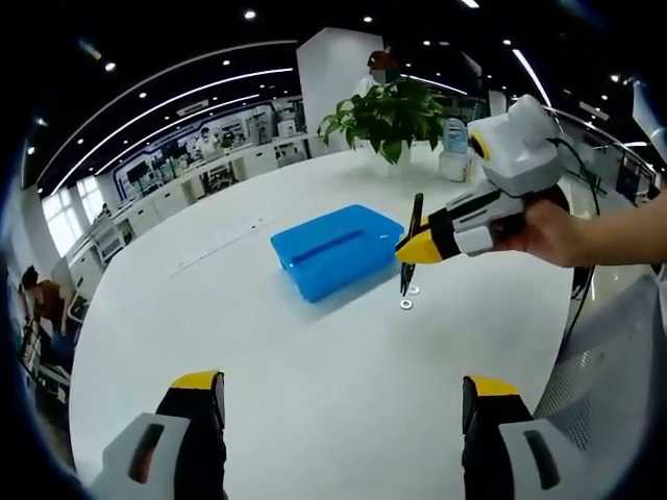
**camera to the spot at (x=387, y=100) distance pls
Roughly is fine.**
approximately 18 inches

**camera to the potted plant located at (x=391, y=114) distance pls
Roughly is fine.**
approximately 17 inches

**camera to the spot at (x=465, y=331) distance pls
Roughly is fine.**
approximately 9 inches

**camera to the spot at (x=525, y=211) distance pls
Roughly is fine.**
approximately 5 inches

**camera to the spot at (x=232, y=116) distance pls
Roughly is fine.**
approximately 135 inches

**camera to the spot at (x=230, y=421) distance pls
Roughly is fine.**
approximately 6 inches

